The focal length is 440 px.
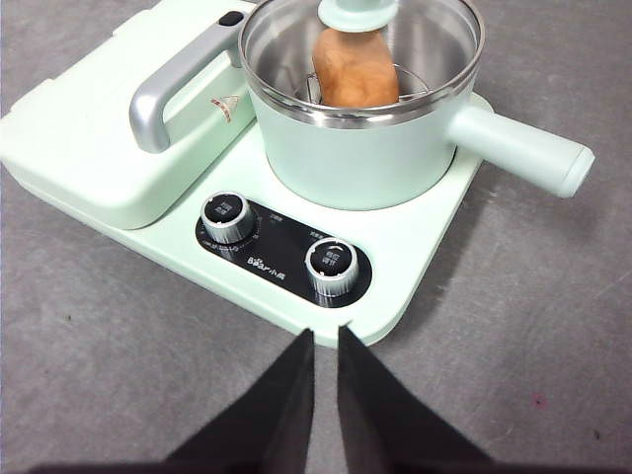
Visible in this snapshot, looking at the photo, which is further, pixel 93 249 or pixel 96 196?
pixel 93 249

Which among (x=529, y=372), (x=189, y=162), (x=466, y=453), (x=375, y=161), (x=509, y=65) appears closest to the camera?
(x=466, y=453)

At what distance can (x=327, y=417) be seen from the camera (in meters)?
0.297

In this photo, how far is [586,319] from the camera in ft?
1.060

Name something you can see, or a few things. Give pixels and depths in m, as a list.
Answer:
- orange-brown potato [355,69]: 0.289 m
- steamer [365,148]: 0.272 m
- lid [434,40]: 0.332 m

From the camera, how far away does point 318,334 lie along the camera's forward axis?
274 mm

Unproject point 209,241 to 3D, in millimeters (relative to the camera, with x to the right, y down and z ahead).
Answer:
(-80, 4, 314)

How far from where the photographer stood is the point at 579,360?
30.7 centimetres

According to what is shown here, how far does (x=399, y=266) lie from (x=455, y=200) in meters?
0.070

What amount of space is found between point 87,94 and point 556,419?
429mm

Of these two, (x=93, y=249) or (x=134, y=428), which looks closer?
(x=134, y=428)

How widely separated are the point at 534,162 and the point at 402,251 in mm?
97

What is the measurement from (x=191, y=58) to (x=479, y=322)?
285mm

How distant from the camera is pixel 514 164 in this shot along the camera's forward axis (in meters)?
0.270

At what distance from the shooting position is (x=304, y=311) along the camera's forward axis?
0.281m

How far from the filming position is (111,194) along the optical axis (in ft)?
1.011

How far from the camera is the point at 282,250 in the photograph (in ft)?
1.011

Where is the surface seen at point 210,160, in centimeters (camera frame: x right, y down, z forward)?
(-9.0, -6.0, 35.3)
